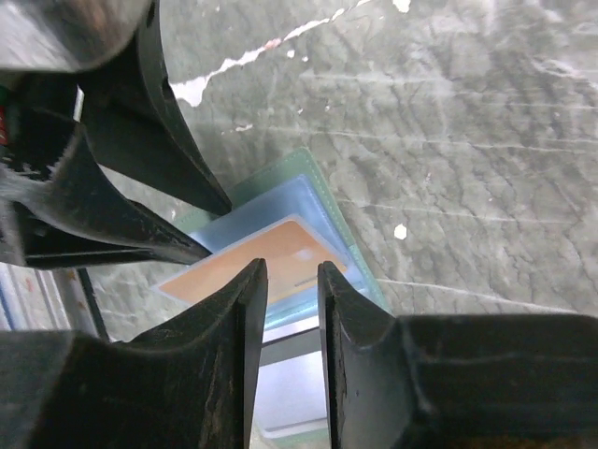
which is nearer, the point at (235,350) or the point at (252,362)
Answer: The point at (235,350).
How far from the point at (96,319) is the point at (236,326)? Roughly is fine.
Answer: Approx. 10 in.
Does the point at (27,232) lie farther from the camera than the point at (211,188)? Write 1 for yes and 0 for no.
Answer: 0
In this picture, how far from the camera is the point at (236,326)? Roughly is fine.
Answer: Approx. 4 in.
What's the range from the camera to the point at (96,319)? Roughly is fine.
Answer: Approx. 12 in.
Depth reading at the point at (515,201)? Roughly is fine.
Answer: Approx. 7 in.
